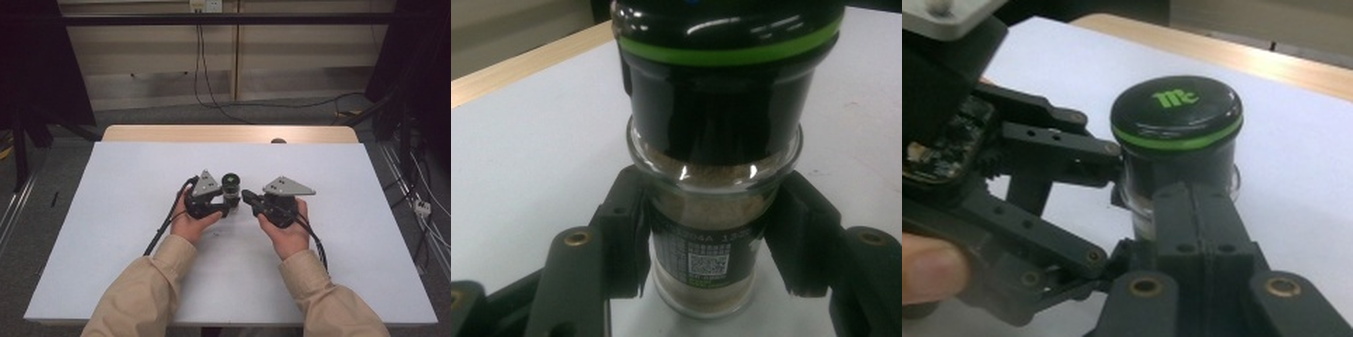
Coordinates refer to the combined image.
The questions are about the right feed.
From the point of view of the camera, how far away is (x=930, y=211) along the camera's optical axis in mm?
123

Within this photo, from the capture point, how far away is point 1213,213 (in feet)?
0.296

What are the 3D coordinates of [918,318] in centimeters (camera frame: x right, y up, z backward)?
(-9.9, -7.2, -20.3)

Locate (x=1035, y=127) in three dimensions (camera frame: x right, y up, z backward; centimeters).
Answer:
(-3.6, 1.6, -17.1)

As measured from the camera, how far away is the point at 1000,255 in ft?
0.412

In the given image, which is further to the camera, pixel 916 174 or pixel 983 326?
pixel 983 326

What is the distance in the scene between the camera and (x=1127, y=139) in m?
0.124

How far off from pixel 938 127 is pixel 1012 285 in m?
0.048

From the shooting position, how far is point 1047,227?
0.447 feet

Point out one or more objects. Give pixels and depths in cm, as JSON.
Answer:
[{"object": "cap", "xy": [1180, 117], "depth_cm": 12.2}]

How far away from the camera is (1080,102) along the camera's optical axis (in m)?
0.362

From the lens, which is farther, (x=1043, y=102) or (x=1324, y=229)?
(x=1324, y=229)

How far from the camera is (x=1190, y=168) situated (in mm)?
109

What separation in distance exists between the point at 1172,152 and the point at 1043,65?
34.1 centimetres

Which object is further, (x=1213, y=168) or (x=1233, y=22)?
(x=1233, y=22)

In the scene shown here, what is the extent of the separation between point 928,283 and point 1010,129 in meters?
0.069

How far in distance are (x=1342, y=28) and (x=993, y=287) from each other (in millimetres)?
1475

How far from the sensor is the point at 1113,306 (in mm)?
63
